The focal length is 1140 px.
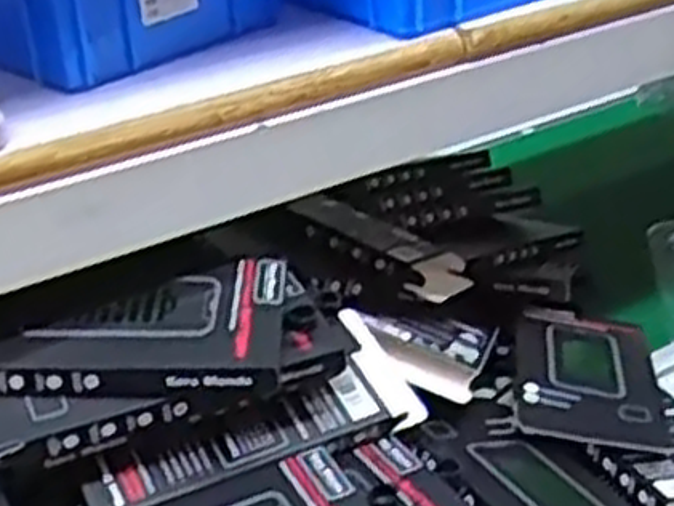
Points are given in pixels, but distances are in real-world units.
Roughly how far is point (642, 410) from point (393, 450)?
0.148m

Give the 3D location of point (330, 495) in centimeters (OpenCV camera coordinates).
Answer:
(-0.2, 9.6, 45.3)

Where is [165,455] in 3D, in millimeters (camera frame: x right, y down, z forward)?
(-71, 84, 474)

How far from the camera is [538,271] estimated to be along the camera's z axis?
2.289ft

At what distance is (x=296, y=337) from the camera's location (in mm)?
483

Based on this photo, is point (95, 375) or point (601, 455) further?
point (601, 455)

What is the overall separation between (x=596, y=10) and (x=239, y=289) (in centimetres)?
22.4

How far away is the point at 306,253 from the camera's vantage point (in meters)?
0.609

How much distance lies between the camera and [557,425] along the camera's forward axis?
549mm

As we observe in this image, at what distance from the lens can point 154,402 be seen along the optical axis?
450 millimetres

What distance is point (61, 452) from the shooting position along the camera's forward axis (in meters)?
0.446

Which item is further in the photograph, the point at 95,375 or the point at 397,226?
the point at 397,226

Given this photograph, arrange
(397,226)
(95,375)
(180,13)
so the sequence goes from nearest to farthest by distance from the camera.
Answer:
(95,375) < (180,13) < (397,226)

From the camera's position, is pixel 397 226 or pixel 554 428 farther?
pixel 397 226

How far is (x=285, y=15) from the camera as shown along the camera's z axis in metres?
0.541

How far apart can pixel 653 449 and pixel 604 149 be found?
45.4 cm

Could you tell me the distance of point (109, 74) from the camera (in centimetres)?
48.4

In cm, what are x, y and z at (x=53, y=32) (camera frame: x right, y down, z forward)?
(-11.5, -9.0, 46.6)

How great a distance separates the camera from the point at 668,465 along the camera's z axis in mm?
540

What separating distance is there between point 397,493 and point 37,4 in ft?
0.812

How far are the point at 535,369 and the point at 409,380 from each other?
0.090m

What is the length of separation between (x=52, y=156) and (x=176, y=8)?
10.2 cm

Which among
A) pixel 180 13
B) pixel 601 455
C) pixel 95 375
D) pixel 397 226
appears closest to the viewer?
pixel 95 375
